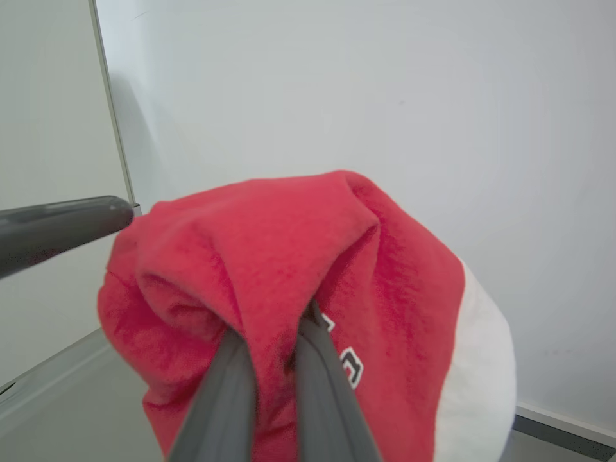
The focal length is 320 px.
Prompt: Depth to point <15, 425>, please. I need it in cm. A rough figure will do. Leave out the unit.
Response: 55

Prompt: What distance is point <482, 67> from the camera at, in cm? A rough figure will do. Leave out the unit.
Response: 50

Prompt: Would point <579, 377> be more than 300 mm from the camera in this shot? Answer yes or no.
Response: yes

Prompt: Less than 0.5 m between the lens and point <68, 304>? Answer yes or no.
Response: no

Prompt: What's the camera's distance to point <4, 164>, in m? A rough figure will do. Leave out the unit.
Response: 0.56

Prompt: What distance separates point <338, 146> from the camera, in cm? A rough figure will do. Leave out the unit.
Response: 65

